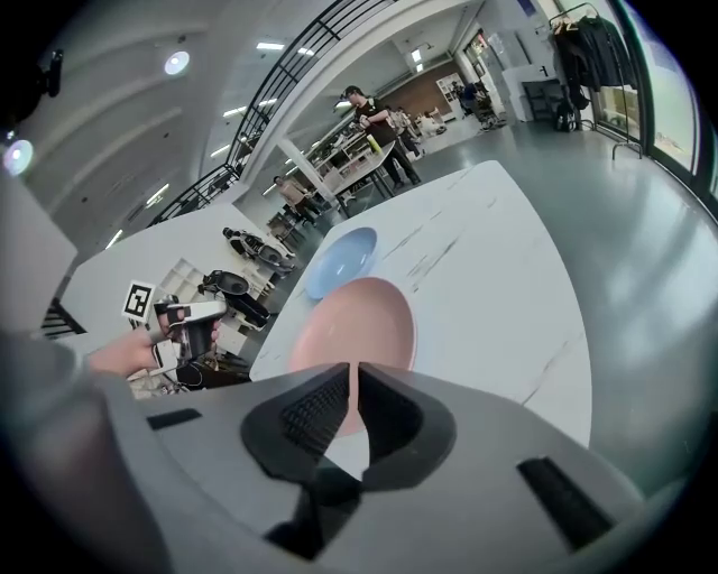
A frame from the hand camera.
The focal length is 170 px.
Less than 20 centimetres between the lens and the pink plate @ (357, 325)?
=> No
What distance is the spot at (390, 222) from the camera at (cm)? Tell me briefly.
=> Somewhere near 47.7 centimetres.
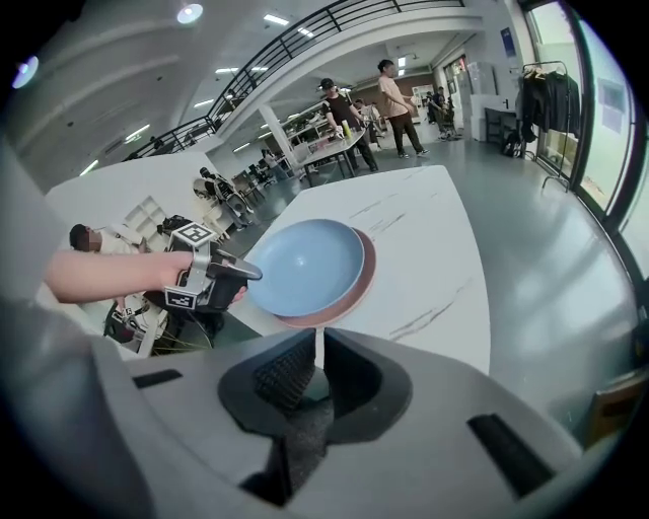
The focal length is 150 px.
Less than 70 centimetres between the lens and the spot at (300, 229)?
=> Yes
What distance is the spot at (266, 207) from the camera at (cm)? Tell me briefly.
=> Somewhere near 373.7 centimetres.
